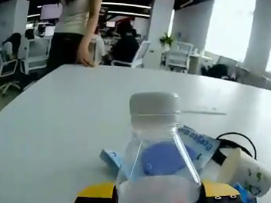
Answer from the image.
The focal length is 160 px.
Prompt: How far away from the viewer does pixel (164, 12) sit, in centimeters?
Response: 515.2 centimeters, roughly.

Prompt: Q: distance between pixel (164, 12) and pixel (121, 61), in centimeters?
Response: Around 418.1 centimeters, point to point.

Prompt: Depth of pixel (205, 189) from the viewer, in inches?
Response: 3.2 inches or so.

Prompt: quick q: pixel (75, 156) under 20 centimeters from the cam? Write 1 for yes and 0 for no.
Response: 0

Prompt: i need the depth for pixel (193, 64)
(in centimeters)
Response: 323.2 centimeters.

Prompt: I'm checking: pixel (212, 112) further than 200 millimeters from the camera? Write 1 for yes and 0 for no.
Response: 1

